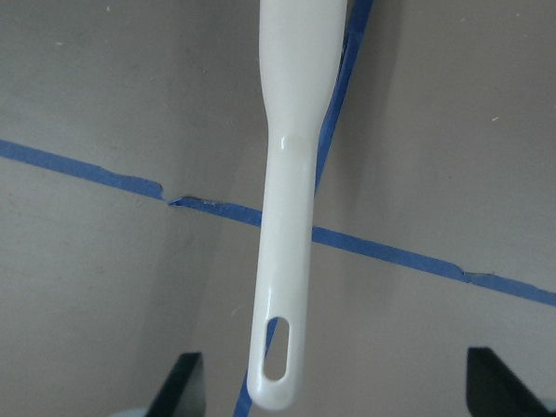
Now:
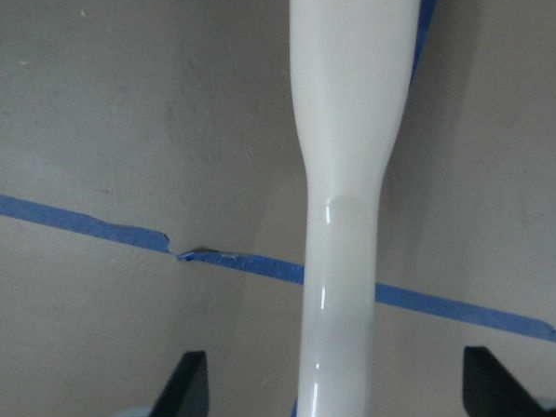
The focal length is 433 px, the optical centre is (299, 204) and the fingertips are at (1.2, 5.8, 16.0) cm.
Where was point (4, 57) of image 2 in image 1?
[44, 39]
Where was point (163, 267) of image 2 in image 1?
[157, 211]
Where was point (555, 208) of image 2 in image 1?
[461, 173]
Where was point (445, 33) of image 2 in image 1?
[376, 36]
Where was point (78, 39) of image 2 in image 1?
[103, 28]
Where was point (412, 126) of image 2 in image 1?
[352, 104]
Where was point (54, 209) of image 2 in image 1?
[72, 161]
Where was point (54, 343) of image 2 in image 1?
[62, 276]
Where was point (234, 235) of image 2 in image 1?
[214, 186]
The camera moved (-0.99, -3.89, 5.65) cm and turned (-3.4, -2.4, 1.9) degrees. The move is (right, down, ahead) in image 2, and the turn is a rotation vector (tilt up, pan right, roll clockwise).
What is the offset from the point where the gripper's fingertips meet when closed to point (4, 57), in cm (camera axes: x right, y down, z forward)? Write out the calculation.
Same point in image 1: (44, 39)
Lens distortion: small
Without the rotation = (44, 39) rotated by (3.4, 2.4, -1.9) degrees = (56, 22)
Shift in x = 56 - 4 = 52 px
Pixels from centre = 56 - 299 = -243 px
Depth = (focal length · move right - pixels from centre · move ahead) / shift = (433 · (-0.99) - (-243) · 5.65) / 52 = (-428.67 - (-1372.95)) / 52 = 944.28 / 52 = 18.2 cm
Right of the camera = (x - centre x) · depth / focal length = (4 - 299) · 18.2 / 433 = -12.4 cm
Down from the camera = (y - centre y) · depth / focal length = (57 - 204) · 18.2 / 433 = -6.2 cm
Offset = (right, down, depth) - fingertips = (-12.4, -6.2, 18.2) - (1.2, 5.8, 16.0) = (-13.6, -12.0, 2.2) cm
Between the fingers? no
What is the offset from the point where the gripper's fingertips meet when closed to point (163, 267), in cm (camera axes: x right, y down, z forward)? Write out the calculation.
Same point in image 1: (157, 211)
Lens distortion: small
Without the rotation = (157, 211) rotated by (3.4, 2.4, -1.9) degrees = (177, 190)
Shift in y = 190 - 267 = -77 px
Pixels from centre = 190 - 204 = -14 px
Depth = (focal length · move down - pixels from centre · move ahead) / shift = (433 · (-3.89) - (-14) · 5.65) / (-77) = (-1684.37 - (-79.1)) / (-77) = -1605.27 / (-77) = 20.8 cm
Right of the camera = (x - centre x) · depth / focal length = (163 - 299) · 20.8 / 433 = -6.5 cm
Down from the camera = (y - centre y) · depth / focal length = (267 - 204) · 20.8 / 433 = 3.0 cm
Offset = (right, down, depth) - fingertips = (-6.5, 3.0, 20.8) - (1.2, 5.8, 16.0) = (-7.7, -2.8, 4.8) cm
Between the fingers? no
